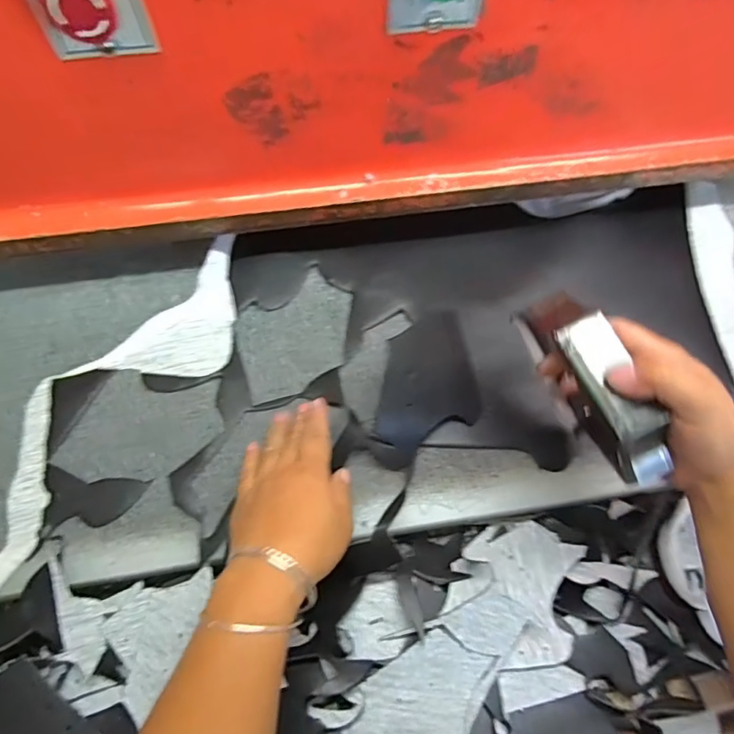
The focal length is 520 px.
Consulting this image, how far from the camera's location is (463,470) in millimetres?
440

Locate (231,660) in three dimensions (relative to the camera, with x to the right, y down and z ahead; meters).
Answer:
(-0.080, 0.174, 0.298)

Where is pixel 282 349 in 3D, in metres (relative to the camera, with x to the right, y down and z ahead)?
(-0.076, -0.013, 0.486)

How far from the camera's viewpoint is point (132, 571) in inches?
16.03

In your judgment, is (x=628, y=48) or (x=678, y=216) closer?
(x=628, y=48)

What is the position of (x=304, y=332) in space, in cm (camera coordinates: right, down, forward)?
(-5.7, -2.9, 49.5)

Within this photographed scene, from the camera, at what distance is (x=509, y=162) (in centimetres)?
49.4

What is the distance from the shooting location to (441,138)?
45.7 cm

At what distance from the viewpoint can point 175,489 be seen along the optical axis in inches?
16.97

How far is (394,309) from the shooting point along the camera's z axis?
19.99 inches

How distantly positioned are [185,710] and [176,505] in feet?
0.568

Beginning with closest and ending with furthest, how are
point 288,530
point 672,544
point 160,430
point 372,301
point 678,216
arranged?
point 288,530
point 672,544
point 160,430
point 372,301
point 678,216

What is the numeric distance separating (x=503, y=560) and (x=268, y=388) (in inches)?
9.82

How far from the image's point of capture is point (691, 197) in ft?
1.896

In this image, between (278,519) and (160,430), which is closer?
(278,519)

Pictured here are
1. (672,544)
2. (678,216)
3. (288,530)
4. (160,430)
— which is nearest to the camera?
(288,530)

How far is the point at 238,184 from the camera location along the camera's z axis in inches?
18.96

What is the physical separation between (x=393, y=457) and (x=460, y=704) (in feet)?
0.626

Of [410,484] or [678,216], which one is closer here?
[410,484]

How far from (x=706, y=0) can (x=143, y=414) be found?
539 millimetres

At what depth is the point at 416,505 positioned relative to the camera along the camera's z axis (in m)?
0.420

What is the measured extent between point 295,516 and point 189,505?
0.118 meters

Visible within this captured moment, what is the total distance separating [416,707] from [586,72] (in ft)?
1.647
